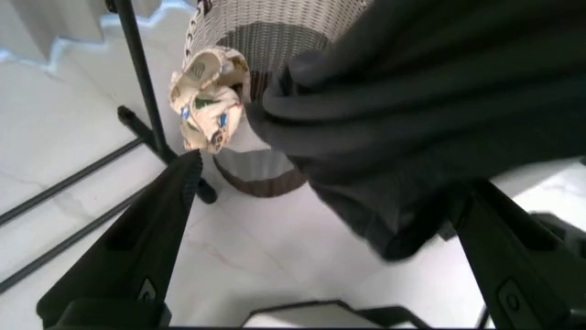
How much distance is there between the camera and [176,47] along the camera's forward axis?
1113mm

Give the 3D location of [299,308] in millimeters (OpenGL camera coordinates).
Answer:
(15, -234, -493)

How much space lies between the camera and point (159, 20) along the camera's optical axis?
116.1 cm

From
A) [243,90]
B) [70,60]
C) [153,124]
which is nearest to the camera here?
[243,90]

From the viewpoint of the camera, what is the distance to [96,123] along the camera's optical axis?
862 mm

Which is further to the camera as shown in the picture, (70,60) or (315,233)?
(70,60)

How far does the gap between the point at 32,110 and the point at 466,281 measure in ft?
4.335

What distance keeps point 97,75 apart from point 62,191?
0.428 metres

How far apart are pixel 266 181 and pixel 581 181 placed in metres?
1.131

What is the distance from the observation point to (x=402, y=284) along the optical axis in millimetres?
787

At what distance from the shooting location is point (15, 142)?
780 millimetres

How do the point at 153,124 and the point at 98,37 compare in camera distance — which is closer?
the point at 153,124

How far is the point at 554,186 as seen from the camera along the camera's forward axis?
3.304ft

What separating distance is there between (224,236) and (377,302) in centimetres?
42.0

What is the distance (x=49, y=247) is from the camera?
66.4cm

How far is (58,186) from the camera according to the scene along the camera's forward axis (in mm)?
729

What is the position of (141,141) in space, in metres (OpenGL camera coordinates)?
(-0.423, 0.072, -0.839)

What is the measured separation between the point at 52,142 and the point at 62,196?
0.590ft

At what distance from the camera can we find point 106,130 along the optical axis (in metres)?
0.855

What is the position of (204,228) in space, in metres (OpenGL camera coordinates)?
(-0.220, -0.157, -0.758)

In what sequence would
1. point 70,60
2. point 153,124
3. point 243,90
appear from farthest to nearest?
1. point 70,60
2. point 153,124
3. point 243,90

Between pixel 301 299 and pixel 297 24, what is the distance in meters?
0.704

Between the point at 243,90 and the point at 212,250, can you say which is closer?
the point at 243,90
